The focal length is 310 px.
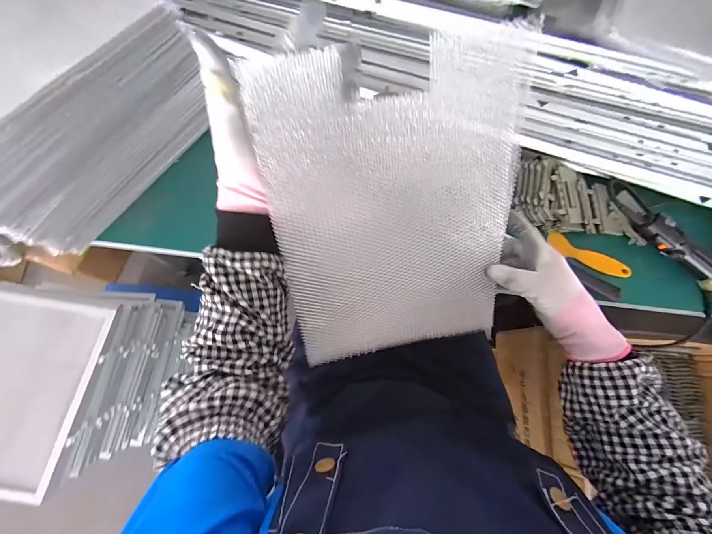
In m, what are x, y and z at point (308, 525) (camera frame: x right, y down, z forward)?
(-0.029, 0.159, 0.189)

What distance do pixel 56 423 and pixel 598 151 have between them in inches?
35.38

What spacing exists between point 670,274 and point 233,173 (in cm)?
64.0

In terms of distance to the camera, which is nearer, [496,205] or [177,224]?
[496,205]

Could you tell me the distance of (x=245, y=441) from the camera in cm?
25.6

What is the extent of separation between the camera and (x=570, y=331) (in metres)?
0.35

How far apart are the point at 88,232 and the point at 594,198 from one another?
0.77 metres

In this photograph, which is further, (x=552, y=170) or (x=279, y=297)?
(x=552, y=170)

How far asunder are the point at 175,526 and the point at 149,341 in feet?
1.75

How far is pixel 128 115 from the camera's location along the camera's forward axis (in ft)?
1.26

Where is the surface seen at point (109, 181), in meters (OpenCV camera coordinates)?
(-0.330, -0.115, 0.412)

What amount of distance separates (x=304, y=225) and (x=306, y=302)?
0.10m

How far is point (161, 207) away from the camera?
49.9 cm

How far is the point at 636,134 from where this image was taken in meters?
0.46

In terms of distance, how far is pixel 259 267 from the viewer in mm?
301

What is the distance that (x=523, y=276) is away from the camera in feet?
1.18

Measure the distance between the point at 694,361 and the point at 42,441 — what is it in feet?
3.77

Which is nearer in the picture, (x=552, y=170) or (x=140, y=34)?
(x=140, y=34)

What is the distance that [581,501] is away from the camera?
25.8 cm

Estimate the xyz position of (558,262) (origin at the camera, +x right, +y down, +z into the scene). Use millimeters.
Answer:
(234, -5, 355)

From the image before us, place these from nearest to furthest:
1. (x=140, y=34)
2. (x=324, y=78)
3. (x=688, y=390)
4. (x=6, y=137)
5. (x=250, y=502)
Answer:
1. (x=250, y=502)
2. (x=324, y=78)
3. (x=6, y=137)
4. (x=140, y=34)
5. (x=688, y=390)

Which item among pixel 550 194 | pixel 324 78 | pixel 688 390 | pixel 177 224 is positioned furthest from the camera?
pixel 688 390

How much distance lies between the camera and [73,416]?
44.2 cm
